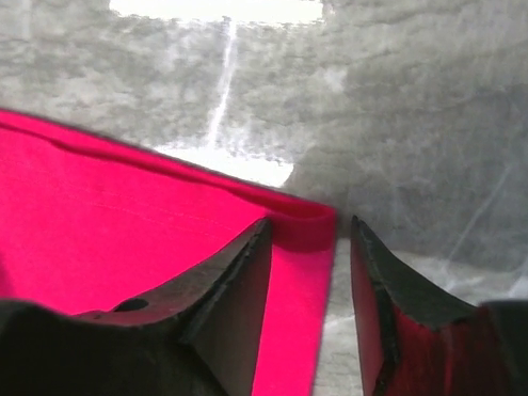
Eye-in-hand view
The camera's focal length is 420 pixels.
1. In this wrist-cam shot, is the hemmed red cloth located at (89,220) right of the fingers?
no
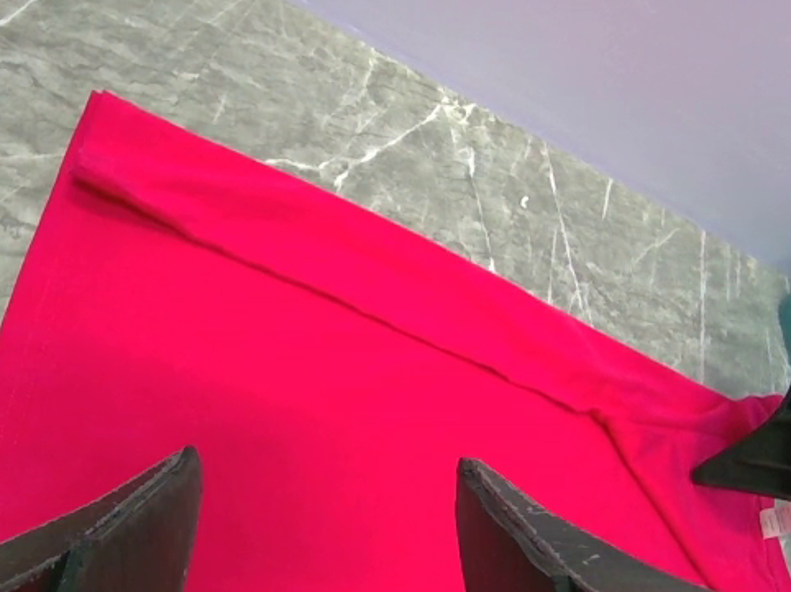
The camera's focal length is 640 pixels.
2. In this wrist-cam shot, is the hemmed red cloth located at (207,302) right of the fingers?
no
